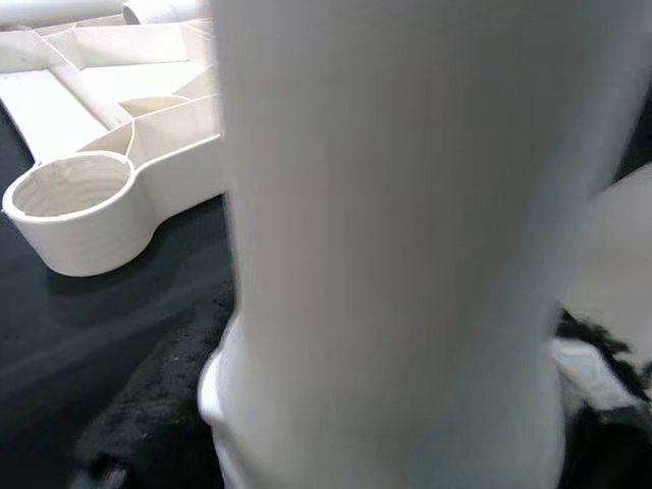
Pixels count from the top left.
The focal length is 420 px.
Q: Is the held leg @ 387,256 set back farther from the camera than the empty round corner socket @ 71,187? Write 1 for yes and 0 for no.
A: 0
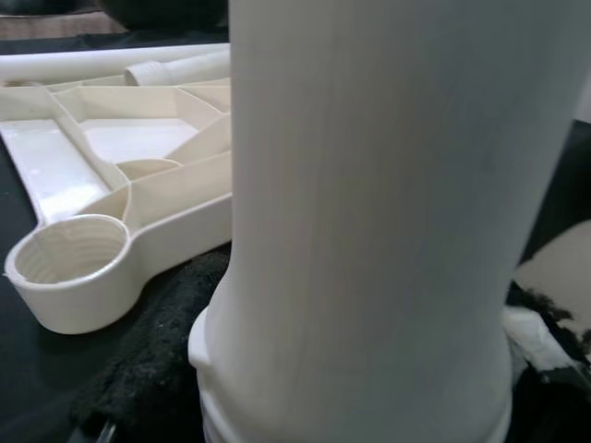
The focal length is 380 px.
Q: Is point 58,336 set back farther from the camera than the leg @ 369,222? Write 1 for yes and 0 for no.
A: 1
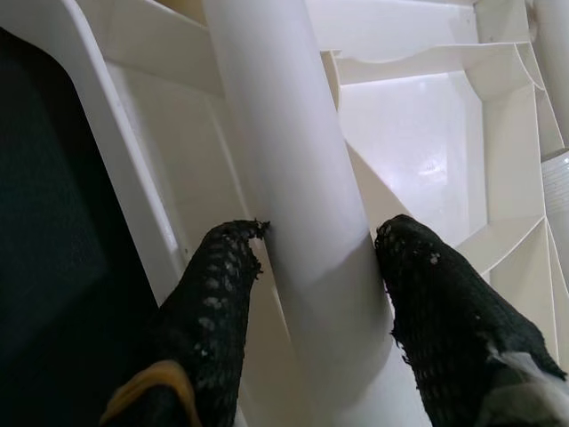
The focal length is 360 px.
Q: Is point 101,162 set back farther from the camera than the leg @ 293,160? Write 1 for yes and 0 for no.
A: 1
